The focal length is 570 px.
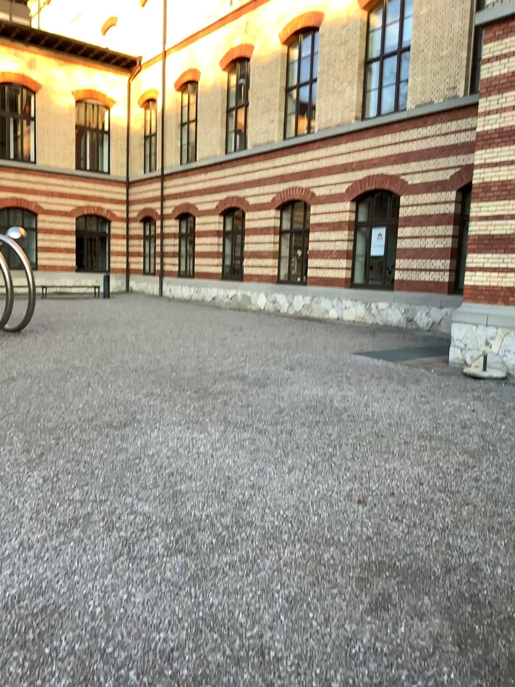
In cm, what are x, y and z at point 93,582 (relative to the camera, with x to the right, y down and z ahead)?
(-79, 119, 275)

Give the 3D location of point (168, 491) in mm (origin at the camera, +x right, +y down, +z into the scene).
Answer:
(-592, 1050, 3852)

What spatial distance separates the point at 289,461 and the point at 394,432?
1.08 metres

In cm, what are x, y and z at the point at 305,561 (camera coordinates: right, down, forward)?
(26, 118, 300)

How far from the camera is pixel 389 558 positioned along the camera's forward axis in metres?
3.04

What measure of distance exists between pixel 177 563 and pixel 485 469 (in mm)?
2480

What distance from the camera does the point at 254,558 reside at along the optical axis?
3.02 m

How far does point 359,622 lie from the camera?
2.49 m

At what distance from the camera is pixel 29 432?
4691 mm

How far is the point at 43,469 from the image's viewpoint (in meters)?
4.05

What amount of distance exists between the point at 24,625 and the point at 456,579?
203 centimetres

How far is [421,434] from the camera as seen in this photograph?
484 cm

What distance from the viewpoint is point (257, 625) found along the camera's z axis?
247cm

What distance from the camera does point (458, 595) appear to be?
106 inches

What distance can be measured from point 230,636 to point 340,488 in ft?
5.55

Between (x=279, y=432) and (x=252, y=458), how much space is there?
1.88ft

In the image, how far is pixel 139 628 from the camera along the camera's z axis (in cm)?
243
